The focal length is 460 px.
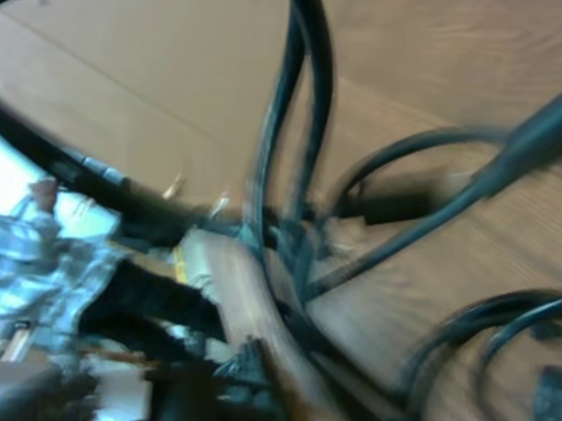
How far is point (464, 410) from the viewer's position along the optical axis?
346 millimetres

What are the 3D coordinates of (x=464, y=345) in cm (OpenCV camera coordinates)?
(15.4, 11.3, 37.0)

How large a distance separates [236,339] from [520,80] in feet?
1.66

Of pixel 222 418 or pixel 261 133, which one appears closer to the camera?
pixel 222 418

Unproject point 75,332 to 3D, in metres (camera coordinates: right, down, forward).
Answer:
(-0.633, 0.380, 1.479)

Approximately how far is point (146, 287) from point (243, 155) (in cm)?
75.6

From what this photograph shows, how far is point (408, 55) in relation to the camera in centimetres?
64.5

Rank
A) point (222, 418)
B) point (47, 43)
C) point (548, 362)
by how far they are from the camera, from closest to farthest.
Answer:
1. point (548, 362)
2. point (222, 418)
3. point (47, 43)

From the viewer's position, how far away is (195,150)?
933 mm

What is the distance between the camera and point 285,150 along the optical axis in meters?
0.84

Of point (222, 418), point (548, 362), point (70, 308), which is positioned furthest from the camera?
point (70, 308)

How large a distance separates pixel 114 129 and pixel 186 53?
19.5cm

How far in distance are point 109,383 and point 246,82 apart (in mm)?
645

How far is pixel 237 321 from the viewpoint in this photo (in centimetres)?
70.4

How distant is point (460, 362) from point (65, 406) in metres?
0.35

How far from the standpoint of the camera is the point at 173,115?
2.950 feet

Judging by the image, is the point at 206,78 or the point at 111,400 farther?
the point at 206,78

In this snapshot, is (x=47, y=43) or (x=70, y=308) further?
(x=70, y=308)

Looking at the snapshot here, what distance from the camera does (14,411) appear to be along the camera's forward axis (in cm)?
7.4

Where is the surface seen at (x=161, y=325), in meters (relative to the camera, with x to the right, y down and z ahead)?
(-0.403, 0.391, 1.596)

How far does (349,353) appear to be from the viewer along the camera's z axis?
47.8cm

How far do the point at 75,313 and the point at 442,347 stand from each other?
4.314ft

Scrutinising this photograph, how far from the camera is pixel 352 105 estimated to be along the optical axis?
707 millimetres
